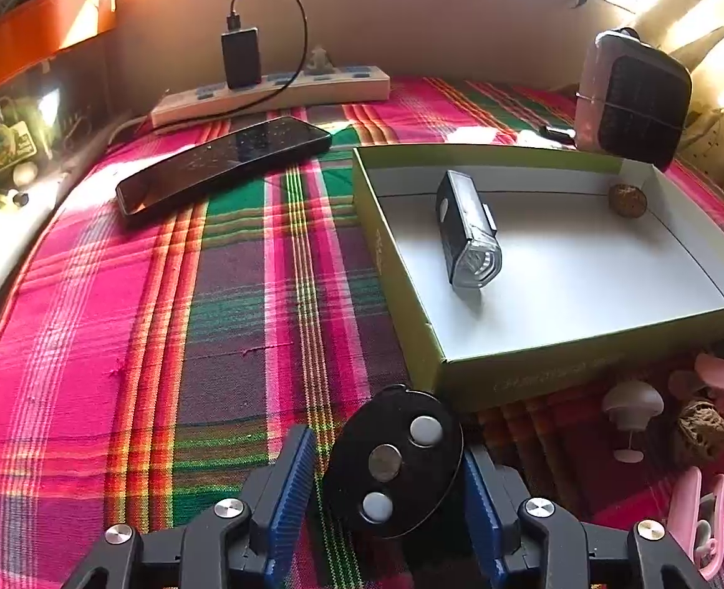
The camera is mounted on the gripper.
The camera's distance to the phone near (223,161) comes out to 25.0 cm.
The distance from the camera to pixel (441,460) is 9.5 cm.
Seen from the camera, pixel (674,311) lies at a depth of 16.8 cm.
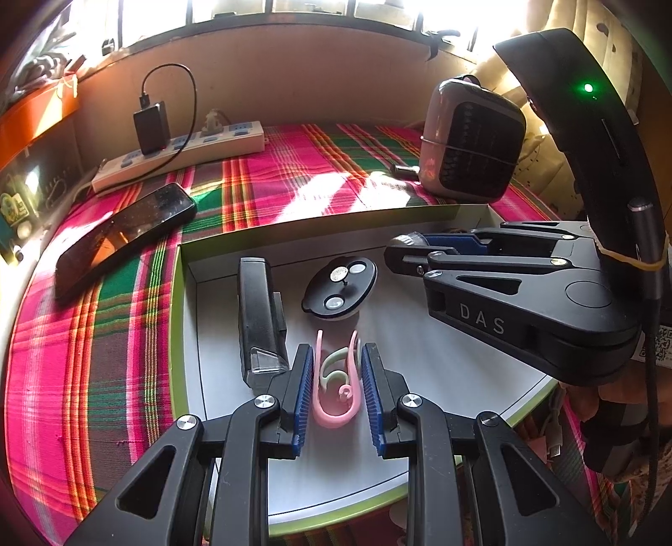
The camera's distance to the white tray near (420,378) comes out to 13.0 cm.
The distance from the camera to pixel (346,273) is 14.4 cm.
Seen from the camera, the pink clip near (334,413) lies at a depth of 10.2 cm.
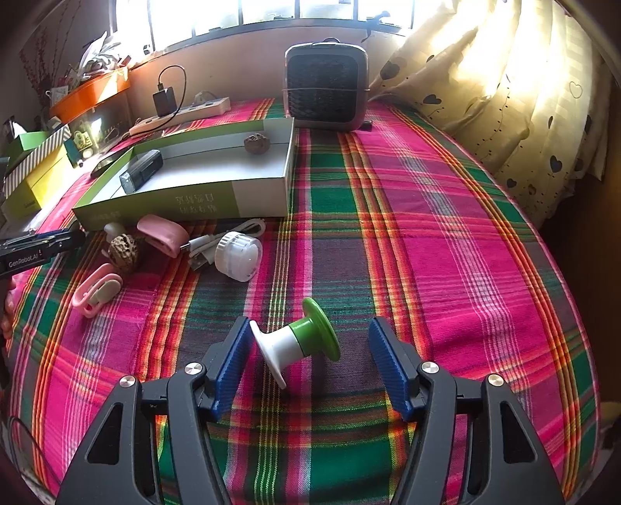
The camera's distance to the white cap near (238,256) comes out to 12.9 cm.
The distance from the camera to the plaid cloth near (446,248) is 16.2 cm.
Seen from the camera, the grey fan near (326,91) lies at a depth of 25.5 cm.
